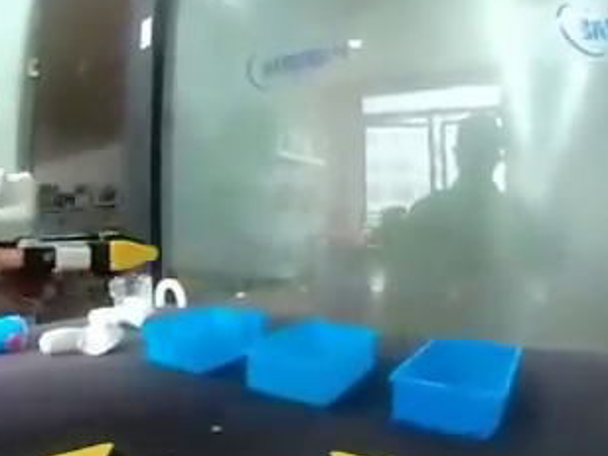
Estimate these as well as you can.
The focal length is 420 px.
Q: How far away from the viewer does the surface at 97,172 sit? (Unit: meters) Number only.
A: 1.31
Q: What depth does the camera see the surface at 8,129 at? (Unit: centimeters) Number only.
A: 147
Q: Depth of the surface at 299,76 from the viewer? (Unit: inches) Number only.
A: 32
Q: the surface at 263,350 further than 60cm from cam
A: nope
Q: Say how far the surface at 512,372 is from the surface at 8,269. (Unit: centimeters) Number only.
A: 51
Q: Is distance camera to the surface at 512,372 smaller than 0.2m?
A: nope
